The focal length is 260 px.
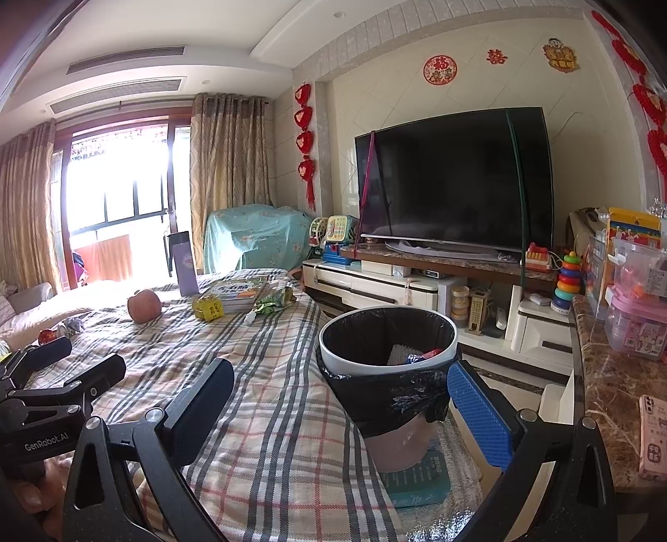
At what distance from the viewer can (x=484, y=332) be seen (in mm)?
1063

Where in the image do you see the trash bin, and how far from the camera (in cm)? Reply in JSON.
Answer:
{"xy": [387, 350], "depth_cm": 46.3}

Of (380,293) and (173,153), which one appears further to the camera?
(173,153)

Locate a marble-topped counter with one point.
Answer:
(613, 400)

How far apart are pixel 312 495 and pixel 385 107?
2008mm

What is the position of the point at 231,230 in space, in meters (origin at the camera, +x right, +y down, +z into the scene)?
(-0.909, -0.473, 2.022)

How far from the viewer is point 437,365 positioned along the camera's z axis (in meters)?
0.269

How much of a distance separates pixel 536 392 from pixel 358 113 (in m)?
2.135

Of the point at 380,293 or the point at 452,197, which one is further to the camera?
the point at 380,293

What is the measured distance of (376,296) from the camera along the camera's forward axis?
146.9cm

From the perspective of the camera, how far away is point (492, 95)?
0.932 m

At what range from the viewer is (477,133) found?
0.952 meters

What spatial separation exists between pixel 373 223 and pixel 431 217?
0.436 m

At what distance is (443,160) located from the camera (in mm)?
1156

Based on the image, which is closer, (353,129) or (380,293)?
(380,293)

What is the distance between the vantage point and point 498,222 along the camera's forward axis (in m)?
1.020

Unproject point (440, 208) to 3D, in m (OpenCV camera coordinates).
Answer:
(0.545, -0.418, 1.265)

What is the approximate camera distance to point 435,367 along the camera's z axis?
0.878 ft

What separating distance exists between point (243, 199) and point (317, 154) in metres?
1.106
